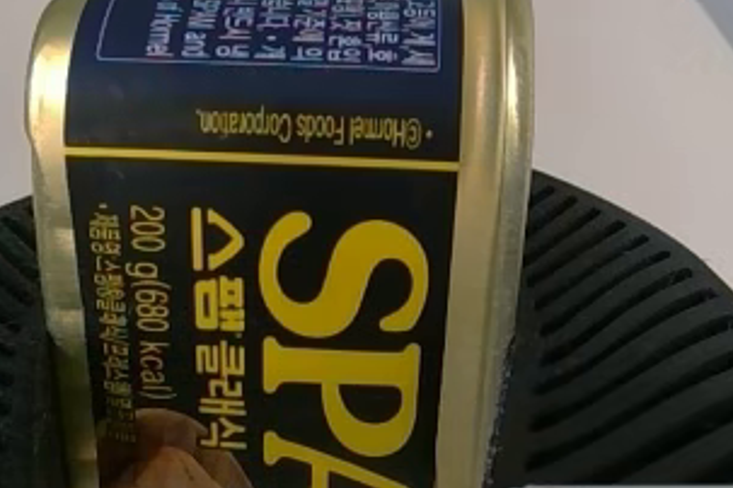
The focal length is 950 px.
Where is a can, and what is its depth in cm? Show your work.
Position in the image: (281, 141)
Edges: (47, 321), (511, 321)
Size in pixels = 511 - 47 = 464 px
Real size: about 4.5 cm
Distance from the camera = focal length * real size / size in pixels = 950 * 4.5 / 464 = 9.2 cm
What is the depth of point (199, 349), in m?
0.092
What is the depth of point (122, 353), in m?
0.092
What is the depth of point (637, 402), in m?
0.081
